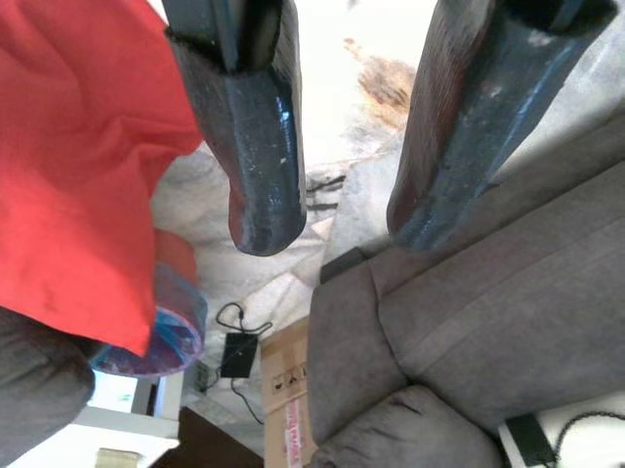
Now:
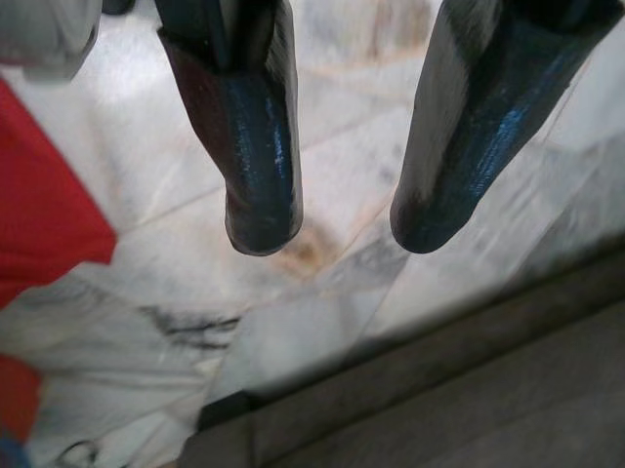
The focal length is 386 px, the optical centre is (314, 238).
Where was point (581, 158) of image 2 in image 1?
out of view
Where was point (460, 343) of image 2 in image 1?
[567, 167]
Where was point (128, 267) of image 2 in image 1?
hidden
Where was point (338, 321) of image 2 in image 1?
hidden
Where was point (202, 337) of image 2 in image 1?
[314, 199]
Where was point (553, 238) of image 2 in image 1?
out of view
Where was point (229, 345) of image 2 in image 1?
[338, 204]
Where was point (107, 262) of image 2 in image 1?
hidden
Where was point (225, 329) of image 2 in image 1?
[333, 188]
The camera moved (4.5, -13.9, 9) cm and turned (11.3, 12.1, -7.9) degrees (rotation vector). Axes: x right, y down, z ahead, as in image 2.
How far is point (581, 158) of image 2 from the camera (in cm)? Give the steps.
In image 1: out of view, so can't triangulate
Depth by eye ≈ 78.5 cm
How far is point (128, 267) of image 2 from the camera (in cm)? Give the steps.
In image 1: hidden, so can't triangulate
Depth by eye ≈ 71.2 cm
